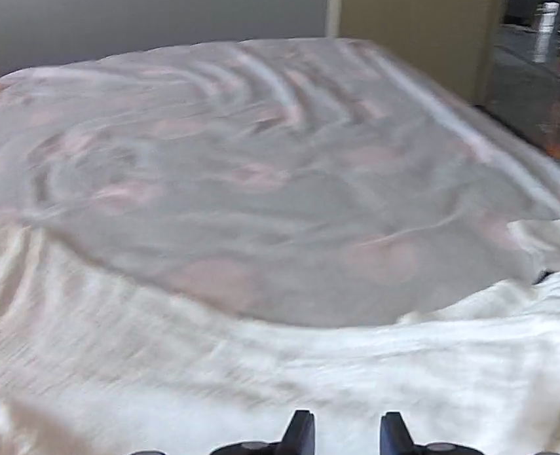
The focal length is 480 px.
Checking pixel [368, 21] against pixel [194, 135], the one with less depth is pixel [194, 135].
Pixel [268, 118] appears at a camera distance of 0.679 meters.
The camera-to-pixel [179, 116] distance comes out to 0.693 meters.
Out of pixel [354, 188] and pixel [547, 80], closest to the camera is pixel [354, 188].
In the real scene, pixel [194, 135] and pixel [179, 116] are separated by 0.078 meters, point to point.
